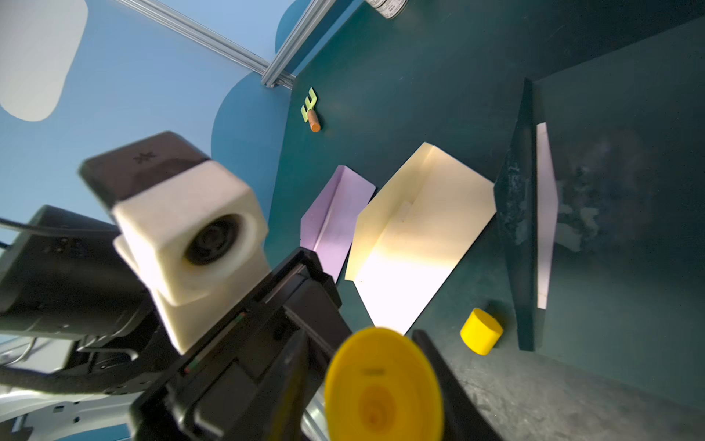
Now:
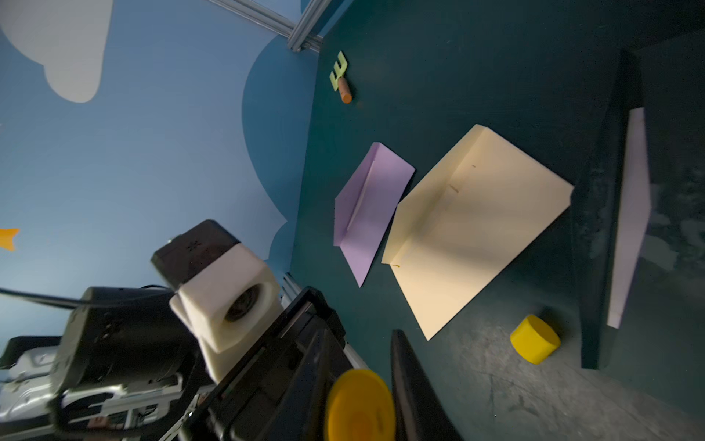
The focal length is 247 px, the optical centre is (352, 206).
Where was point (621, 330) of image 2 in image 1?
[547, 310]
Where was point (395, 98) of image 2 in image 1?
[358, 125]
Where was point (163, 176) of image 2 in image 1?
hidden
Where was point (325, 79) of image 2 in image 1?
[297, 112]
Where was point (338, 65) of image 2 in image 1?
[309, 99]
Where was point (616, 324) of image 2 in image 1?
[544, 305]
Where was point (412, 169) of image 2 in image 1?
[373, 187]
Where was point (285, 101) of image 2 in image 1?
[257, 132]
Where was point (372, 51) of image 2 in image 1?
[338, 87]
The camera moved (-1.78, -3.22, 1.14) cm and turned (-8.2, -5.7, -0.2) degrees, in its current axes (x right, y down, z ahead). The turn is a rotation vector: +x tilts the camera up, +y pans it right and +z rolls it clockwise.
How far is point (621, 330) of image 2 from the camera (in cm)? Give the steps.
Match in image 1: (547, 310)
Lens distortion: small
Without the rotation = (547, 310) rotated by (8.2, 5.7, 0.2) degrees = (578, 278)
Shift in y = 278 − 330 = -52 px
Pixels from centre = 278 − 206 = 72 px
Depth = (focal length × move down − pixels from centre × move ahead) ÷ shift = (247 × (-3.22) − 72 × 1.14) ÷ (-52) = (-795.34 − 82.08) ÷ (-52) = -877.42 ÷ (-52) = 16.9 cm
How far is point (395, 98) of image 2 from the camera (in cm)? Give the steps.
Match in image 1: (358, 125)
Lens distortion: small, but non-square pixels can throw off triangulation
Depth ≈ 41.5 cm
